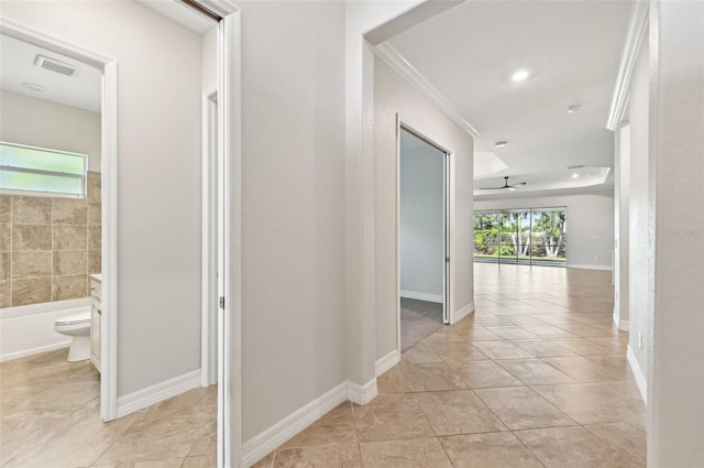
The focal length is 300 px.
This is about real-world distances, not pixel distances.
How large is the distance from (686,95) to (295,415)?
2.23 metres

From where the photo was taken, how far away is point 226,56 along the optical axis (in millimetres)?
1405

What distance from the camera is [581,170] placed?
7.92 metres

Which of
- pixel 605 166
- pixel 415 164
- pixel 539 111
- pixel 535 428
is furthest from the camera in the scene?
pixel 605 166

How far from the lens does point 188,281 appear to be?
2.27m

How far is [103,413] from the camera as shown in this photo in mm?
1832

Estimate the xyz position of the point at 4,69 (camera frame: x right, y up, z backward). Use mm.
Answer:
(-3169, 1496, -2723)

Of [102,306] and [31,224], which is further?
[31,224]

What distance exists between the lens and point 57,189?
330 centimetres

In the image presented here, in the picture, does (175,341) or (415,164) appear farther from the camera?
(415,164)

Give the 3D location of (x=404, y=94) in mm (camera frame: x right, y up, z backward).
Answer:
(517, 1383, -2951)

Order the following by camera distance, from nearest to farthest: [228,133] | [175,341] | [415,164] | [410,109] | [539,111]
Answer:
1. [228,133]
2. [175,341]
3. [410,109]
4. [539,111]
5. [415,164]

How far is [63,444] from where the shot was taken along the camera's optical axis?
5.37 ft

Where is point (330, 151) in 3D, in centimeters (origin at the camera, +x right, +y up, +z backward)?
(-14, 55, -199)

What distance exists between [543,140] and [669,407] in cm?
517

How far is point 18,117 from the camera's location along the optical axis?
3.11 m

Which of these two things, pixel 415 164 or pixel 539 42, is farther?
pixel 415 164

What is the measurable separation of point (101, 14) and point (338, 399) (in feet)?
9.53

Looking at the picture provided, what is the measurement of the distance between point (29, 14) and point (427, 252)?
511 centimetres

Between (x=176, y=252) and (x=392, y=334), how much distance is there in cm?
191

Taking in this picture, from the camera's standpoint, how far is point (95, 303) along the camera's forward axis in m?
2.32

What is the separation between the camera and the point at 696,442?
1011 mm

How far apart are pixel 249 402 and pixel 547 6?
10.3 feet
